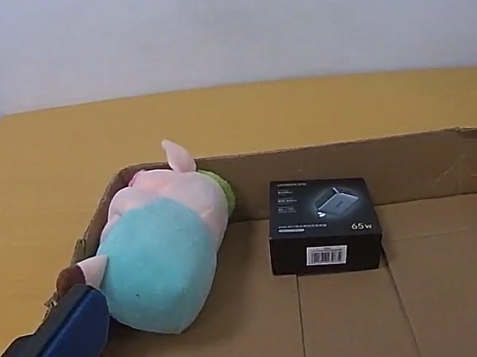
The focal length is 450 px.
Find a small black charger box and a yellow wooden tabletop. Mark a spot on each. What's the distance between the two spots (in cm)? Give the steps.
Small black charger box: pixel (323, 225), depth ≈ 40.1 cm
Yellow wooden tabletop: pixel (13, 149), depth ≈ 74.0 cm
Difference in the image plane ≈ 56.0 cm
Depth difference = 74.0 - 40.1 = 33.9 cm
Distance = sqrt(difference in the image plane^2 + depth difference^2) = sqrt(56.0^2 + 33.9^2) = 65.5 cm
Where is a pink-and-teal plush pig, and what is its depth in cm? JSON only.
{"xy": [164, 248], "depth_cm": 31.5}
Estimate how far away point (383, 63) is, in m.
0.97
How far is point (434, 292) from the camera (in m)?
0.37
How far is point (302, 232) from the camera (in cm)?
39.3
